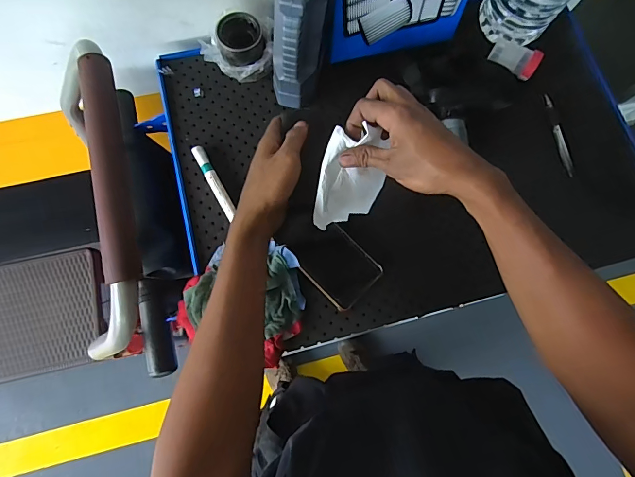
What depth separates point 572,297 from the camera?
0.347m

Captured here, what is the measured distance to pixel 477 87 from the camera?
0.557 meters

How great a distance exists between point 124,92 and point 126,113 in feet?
0.132

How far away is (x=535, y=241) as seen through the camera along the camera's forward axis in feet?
1.172

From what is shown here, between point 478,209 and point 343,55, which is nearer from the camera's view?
point 478,209

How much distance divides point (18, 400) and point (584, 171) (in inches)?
72.21

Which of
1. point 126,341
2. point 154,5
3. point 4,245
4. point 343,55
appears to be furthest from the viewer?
point 4,245

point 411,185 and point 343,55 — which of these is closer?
point 411,185

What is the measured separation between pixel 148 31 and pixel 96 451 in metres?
1.553

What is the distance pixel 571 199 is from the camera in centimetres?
61.3

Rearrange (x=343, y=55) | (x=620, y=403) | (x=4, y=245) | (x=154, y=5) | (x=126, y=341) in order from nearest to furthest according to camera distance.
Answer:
1. (x=620, y=403)
2. (x=126, y=341)
3. (x=154, y=5)
4. (x=343, y=55)
5. (x=4, y=245)

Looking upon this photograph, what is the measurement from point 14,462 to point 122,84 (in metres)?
1.397

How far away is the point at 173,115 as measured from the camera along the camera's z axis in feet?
1.809

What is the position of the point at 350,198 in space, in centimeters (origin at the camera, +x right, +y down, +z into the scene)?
(3.9, -5.1, 47.8)

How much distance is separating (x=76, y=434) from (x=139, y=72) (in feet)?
4.649

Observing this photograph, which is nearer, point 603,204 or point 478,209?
point 478,209

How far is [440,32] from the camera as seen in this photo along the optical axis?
0.583 m

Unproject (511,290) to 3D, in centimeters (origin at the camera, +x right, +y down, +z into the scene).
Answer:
(19.1, 4.9, 39.5)

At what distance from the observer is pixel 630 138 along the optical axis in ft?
1.911

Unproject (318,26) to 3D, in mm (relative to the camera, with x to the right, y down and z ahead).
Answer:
(0, -259, 455)

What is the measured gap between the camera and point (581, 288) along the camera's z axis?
343 millimetres

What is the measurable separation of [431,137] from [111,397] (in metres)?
1.639

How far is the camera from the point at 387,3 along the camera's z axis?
20.14 inches
